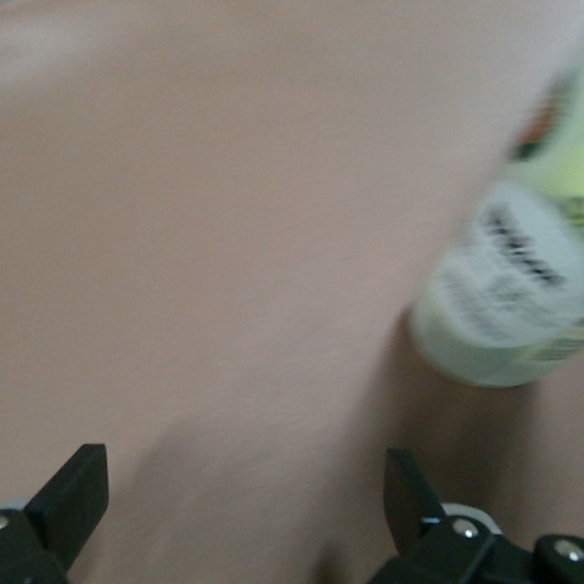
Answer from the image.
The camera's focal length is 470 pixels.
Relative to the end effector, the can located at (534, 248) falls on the right.
